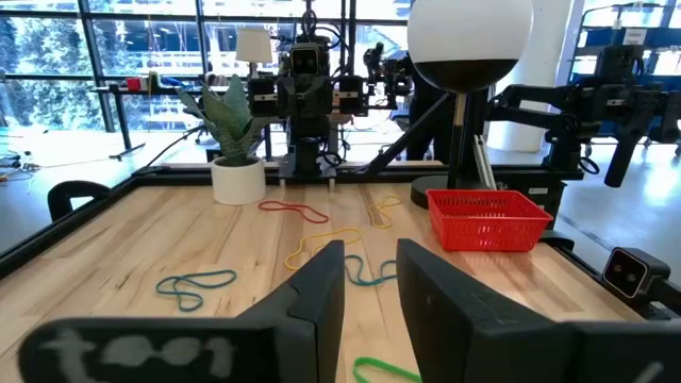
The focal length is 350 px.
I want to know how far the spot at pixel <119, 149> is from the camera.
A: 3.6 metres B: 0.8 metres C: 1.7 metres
A

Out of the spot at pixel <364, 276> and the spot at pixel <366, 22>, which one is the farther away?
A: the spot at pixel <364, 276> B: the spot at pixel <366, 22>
B

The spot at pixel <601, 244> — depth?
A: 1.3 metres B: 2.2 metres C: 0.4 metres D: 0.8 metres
B

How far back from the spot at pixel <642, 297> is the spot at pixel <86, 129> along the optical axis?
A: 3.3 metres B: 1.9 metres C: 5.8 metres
A

